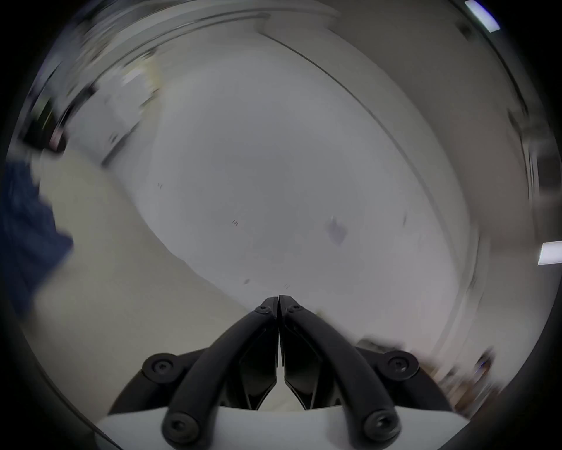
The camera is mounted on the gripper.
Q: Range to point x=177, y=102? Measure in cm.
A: ~105 cm
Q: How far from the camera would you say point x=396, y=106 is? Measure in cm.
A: ~188 cm
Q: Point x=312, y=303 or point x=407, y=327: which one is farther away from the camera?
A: Point x=407, y=327
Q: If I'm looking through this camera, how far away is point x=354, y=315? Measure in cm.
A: ~141 cm
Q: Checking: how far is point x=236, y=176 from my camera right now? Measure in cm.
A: ~119 cm
